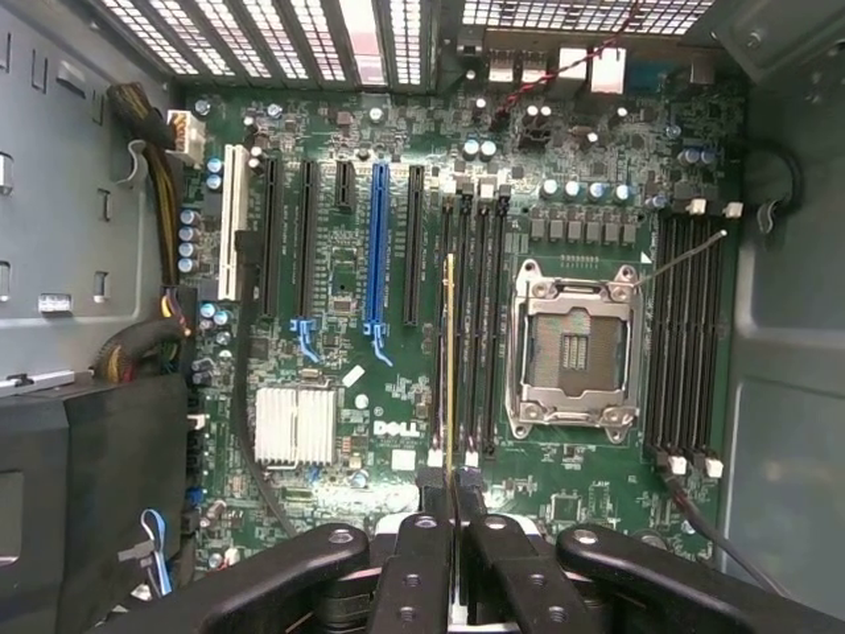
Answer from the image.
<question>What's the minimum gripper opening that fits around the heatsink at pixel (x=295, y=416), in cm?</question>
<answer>4.5 cm</answer>
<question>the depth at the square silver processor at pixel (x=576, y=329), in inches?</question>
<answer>11.7 in</answer>
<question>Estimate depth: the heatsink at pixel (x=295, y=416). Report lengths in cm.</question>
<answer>29.8 cm</answer>
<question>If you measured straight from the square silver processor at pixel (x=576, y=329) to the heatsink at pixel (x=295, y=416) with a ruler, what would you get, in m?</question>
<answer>0.169 m</answer>
